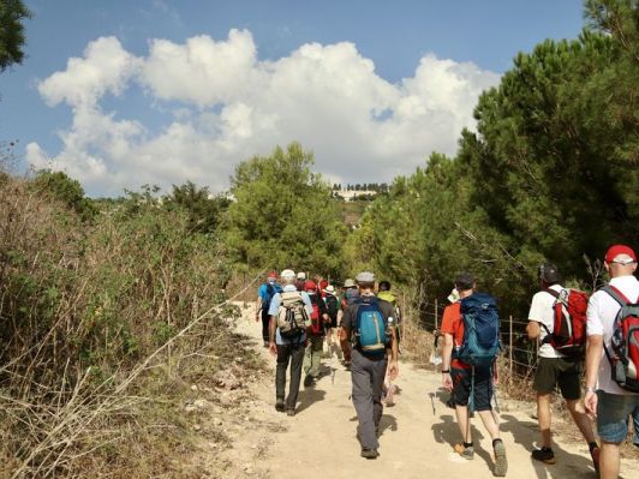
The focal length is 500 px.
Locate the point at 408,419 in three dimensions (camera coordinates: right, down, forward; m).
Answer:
(1.14, 2.30, 6.30)

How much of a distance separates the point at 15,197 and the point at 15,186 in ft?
4.80

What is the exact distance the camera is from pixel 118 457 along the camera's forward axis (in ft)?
13.4

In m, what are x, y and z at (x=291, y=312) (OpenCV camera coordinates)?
(-0.36, 0.93, 6.33)

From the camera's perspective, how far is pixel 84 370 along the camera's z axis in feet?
15.9

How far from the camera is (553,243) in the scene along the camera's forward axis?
7748 millimetres

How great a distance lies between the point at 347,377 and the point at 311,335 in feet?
3.67

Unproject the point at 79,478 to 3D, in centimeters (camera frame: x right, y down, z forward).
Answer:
(-179, 179, 375)

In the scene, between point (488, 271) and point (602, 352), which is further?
point (488, 271)

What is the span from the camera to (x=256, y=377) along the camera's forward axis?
8275 millimetres

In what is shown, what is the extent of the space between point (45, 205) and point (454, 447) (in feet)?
25.3

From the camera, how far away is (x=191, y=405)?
5.89 metres

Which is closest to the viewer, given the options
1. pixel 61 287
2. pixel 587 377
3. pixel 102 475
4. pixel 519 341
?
pixel 587 377

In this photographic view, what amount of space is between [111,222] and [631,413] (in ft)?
22.4

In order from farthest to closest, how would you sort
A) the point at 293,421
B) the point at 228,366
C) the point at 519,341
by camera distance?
the point at 519,341 > the point at 228,366 > the point at 293,421

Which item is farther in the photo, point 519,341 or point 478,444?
point 519,341

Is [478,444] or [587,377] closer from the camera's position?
[587,377]

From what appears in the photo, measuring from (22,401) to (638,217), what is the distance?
7.39 meters

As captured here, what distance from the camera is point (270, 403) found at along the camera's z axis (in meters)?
6.90

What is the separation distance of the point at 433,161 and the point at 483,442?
14080 millimetres

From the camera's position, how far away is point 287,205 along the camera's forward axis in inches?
940

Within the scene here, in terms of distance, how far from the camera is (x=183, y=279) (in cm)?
783

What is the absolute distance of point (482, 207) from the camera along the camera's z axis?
10.5 metres
